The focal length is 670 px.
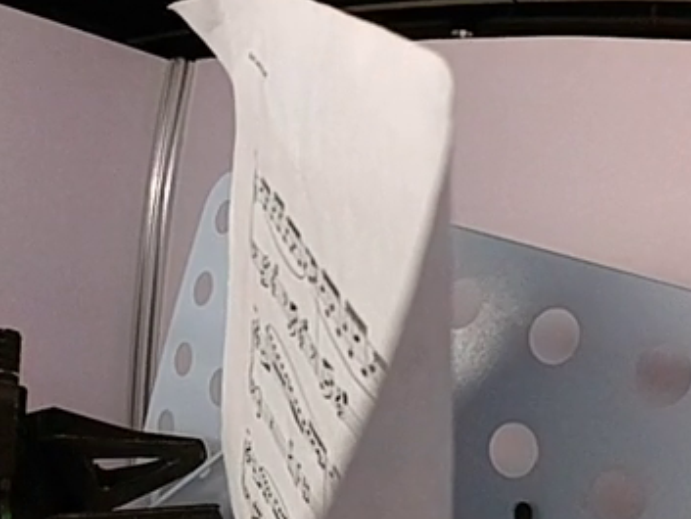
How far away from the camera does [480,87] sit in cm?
67.2

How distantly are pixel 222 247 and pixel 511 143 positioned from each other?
0.382 metres

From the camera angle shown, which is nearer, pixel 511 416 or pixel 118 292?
pixel 511 416

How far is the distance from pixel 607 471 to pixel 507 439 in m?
0.039

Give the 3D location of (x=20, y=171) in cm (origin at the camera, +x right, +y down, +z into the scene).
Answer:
(-42.4, -11.1, 79.6)

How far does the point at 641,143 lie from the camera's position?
1.890 ft

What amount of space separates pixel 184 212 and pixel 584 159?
585 millimetres

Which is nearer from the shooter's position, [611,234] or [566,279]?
[566,279]

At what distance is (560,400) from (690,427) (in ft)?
0.152

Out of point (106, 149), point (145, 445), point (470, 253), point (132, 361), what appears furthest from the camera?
point (132, 361)

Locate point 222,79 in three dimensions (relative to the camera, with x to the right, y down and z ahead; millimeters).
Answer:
(-180, -256, 926)

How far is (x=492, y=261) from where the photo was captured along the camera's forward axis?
0.807ft

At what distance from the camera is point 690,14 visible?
269.8 centimetres

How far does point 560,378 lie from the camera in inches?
8.46

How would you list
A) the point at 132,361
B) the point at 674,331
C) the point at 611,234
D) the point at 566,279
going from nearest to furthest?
1. the point at 674,331
2. the point at 566,279
3. the point at 611,234
4. the point at 132,361

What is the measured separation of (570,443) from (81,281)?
822 millimetres

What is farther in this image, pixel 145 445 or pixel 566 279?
pixel 145 445

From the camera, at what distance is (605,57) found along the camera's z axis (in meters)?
0.597

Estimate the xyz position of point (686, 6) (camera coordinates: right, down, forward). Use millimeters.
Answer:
(1572, -1197, 2688)

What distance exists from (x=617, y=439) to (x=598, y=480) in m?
0.015

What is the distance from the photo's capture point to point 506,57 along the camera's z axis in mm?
658

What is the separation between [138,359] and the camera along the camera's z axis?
98.8cm

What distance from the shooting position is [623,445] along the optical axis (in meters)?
0.194
